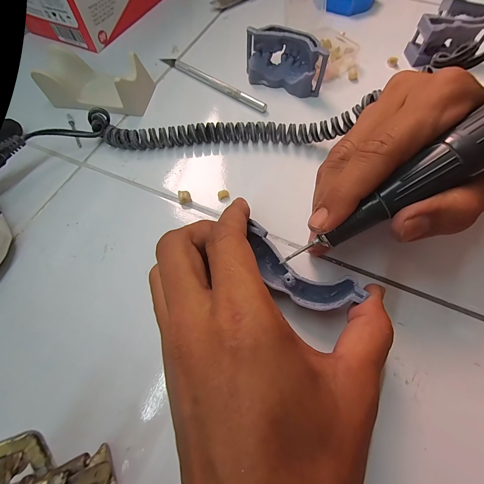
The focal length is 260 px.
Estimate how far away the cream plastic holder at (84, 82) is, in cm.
24.6
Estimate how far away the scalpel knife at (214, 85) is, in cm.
26.5
